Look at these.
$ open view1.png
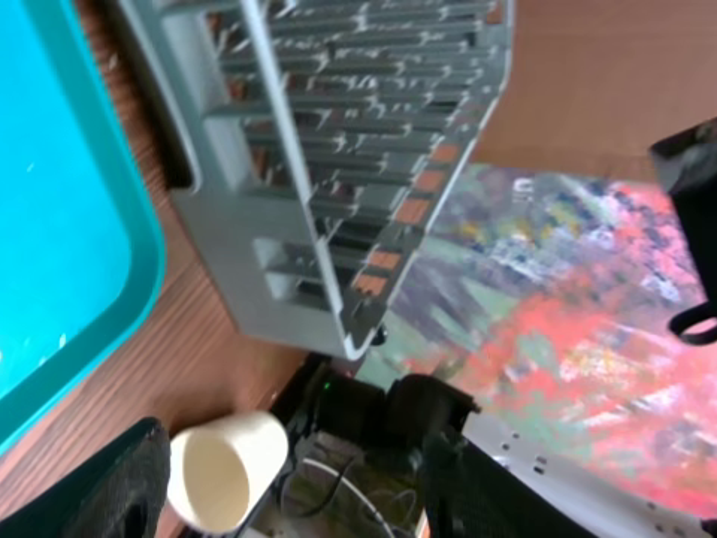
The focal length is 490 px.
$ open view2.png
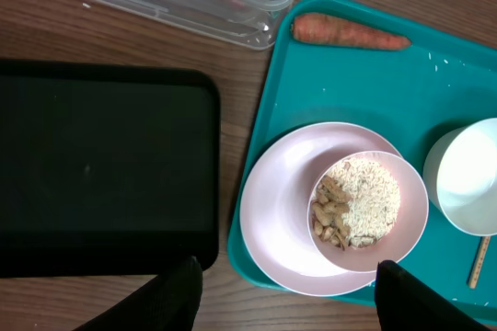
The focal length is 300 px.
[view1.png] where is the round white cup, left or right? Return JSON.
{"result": "left"}
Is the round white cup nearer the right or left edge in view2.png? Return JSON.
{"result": "right"}
